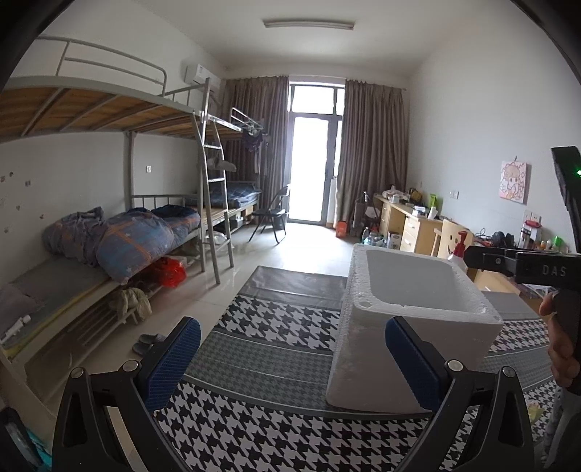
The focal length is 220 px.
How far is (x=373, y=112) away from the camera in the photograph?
3.10m

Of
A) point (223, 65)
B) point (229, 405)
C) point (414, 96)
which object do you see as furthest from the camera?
point (223, 65)

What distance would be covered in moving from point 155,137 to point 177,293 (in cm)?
197.3

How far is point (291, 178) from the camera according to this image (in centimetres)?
384.3

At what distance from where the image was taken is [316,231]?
370.0 cm

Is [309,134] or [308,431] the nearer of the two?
[308,431]

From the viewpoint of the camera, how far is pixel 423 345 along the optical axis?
3.00 inches

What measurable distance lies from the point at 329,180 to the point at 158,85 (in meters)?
3.15

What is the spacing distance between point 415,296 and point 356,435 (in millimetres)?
226

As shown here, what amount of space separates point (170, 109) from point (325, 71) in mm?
3120

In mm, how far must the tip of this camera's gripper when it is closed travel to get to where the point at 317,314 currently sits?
315

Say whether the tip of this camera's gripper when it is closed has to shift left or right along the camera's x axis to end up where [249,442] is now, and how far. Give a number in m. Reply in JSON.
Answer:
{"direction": "left", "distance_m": 0.047}

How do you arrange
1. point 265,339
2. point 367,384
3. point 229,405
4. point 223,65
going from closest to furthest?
point 367,384
point 229,405
point 265,339
point 223,65

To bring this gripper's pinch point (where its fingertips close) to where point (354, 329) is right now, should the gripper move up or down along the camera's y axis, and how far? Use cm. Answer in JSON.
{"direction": "down", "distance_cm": 3.3}

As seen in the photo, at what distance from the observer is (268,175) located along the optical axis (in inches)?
144.27

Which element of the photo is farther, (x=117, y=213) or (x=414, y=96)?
(x=414, y=96)

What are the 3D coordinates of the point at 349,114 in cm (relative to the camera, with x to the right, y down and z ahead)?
(96.7, -234.7, 318.0)

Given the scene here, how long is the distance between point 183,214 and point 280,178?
90.32 inches

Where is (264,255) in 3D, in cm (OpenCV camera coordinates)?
(-32.4, 2.8, 263.2)

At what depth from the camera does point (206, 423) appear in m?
0.19

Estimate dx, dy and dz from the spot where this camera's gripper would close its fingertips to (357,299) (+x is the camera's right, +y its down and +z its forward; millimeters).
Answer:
(58, 7, 60)

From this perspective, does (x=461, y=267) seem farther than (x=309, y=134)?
No

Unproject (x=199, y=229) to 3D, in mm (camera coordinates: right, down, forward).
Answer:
(-848, -211, 1917)

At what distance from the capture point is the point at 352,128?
10.703 ft

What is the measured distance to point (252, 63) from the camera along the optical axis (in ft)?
9.83

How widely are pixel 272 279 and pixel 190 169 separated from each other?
10.781ft

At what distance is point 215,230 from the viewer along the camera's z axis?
2594mm
